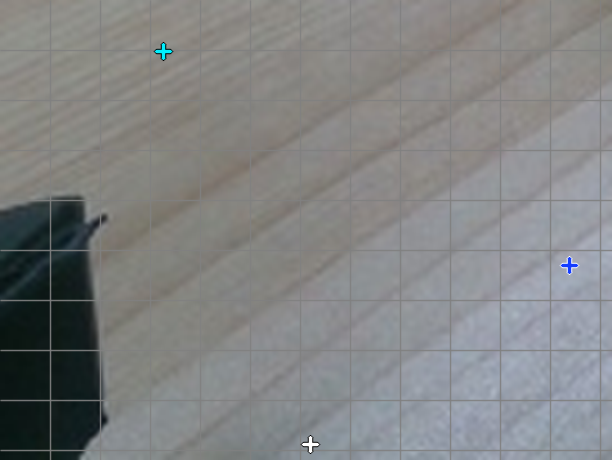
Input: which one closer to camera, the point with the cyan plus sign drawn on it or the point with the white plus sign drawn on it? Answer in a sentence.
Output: The point with the white plus sign drawn on it, I think.
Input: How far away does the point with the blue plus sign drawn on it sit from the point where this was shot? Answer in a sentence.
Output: The depth is 13.5cm.
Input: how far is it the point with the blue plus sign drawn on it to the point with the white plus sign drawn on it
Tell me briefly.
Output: About 4.3cm, straight-line.
